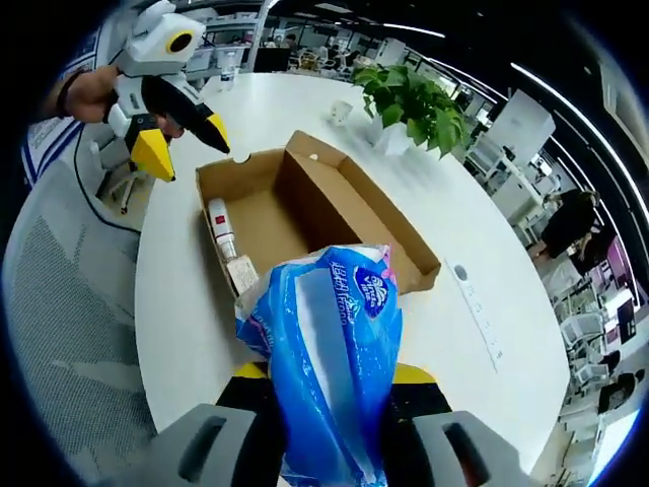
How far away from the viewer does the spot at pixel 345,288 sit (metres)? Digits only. 0.081
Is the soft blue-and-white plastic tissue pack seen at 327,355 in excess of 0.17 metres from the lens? No.
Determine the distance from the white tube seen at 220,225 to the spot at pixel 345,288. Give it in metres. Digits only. 0.264
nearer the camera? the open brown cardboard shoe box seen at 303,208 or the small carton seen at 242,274 small carton
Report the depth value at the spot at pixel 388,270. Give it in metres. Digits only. 0.100
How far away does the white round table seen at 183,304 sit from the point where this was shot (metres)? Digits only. 0.232
